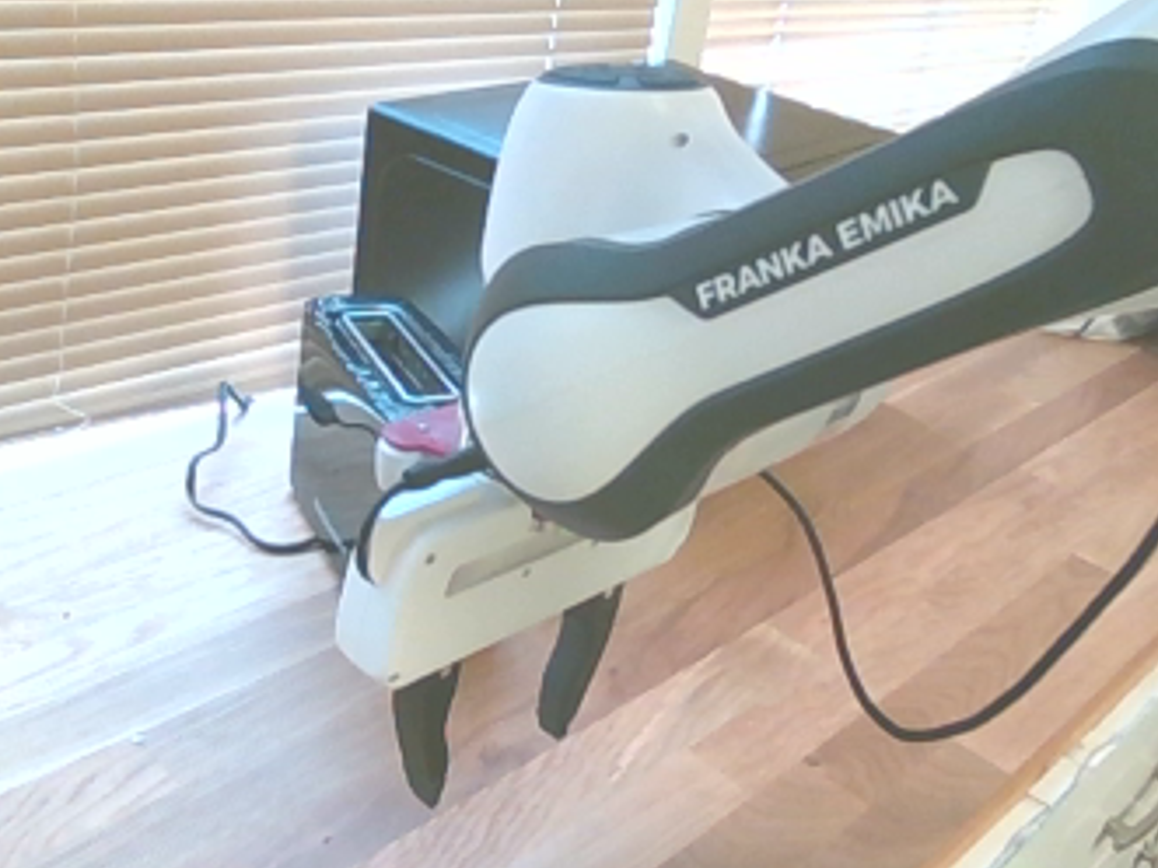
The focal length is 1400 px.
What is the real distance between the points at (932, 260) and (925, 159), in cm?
2.7
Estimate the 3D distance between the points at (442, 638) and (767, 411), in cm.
23.8
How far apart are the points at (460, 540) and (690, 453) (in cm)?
17.5
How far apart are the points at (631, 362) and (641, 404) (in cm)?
1.3
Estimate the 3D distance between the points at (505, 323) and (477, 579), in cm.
17.8
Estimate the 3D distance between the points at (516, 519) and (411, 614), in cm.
6.0
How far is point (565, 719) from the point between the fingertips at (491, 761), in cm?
4.3
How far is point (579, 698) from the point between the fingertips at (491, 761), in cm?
5.4
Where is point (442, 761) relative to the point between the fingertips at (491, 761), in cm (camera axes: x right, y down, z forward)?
-1.9, -1.4, -5.1
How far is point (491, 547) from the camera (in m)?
0.597
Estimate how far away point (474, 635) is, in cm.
61.0
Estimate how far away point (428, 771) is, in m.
0.647
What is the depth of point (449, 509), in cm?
57.4
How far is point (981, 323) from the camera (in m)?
0.372
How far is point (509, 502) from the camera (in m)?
0.592
